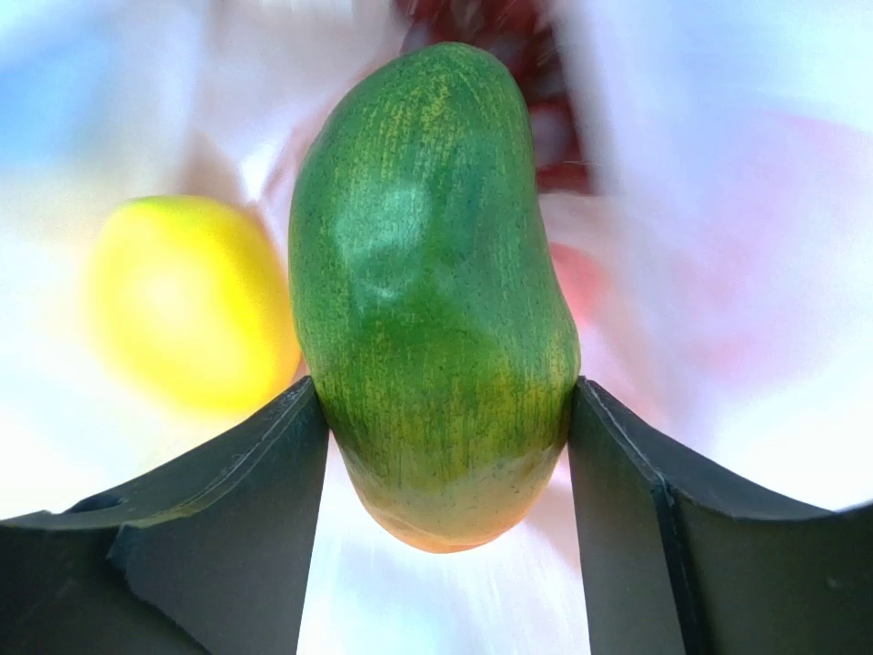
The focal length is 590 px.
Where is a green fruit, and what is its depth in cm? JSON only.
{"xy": [434, 321], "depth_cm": 10.8}
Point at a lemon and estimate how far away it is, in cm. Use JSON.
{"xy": [186, 294], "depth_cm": 18.6}
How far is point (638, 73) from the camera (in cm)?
23.9
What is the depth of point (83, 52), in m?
0.207
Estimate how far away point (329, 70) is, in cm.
21.7
